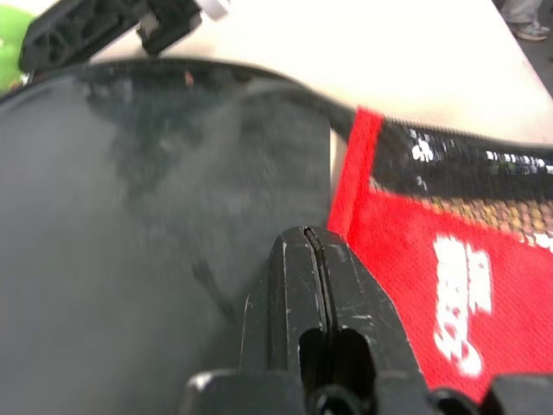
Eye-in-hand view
Tell me the distance between the camera and pixel (121, 73). Measure in centimeters. No need to be exact. Number only.
Answer:
16
Say the depth of pixel (505, 156). Measure in centimeters. No need to be exact. Number only.
Answer:
12
Can you tell me whether pixel (316, 303) or pixel (227, 164) is closer to the camera?
Answer:
pixel (316, 303)
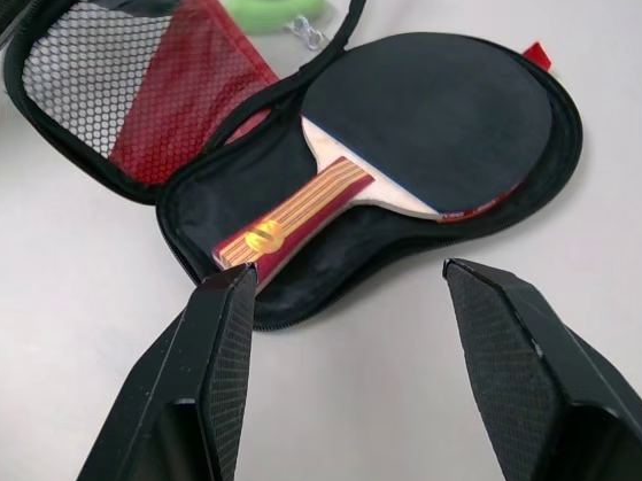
Tell me the distance between the camera and pixel (301, 226). Measure in centimeters. No need to be exact. Number only.
Answer:
24
Say the depth of pixel (513, 433). Measure in centimeters. No need to be exact. Number only.
Answer:
7
Can you tell me whether pixel (29, 10) or pixel (302, 41) is closer to the camera?
Answer:
pixel (29, 10)
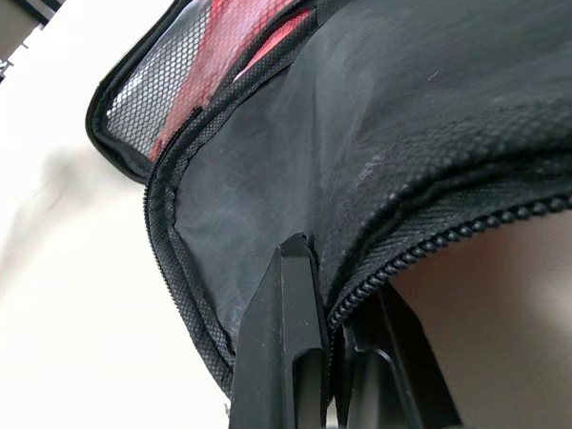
Tell me the distance between the camera and pixel (534, 418). Measure in centimeters. No need to be exact. Number only.
Answer:
8
Say the depth of pixel (177, 112). Measure in centimeters. No need to be exact. Number only.
Answer:
18
Can you tell me whether pixel (283, 51) or pixel (10, 276) is closer to the camera?
Answer:
pixel (283, 51)
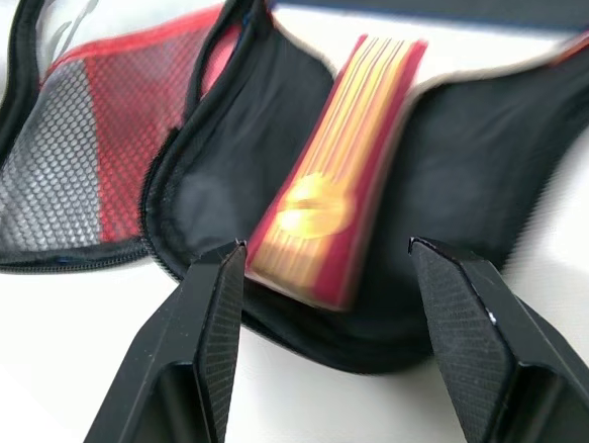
Tell me the distance between the camera and pixel (179, 340). Measure in centimeters. No need to be exact. Number only.
Answer:
6
Say the depth of pixel (576, 163). Measure in centimeters. No need to be exact. Number only.
Answer:
13
Can you tell me whether pixel (251, 121) or pixel (518, 378) is closer to the camera?
Answer:
pixel (518, 378)
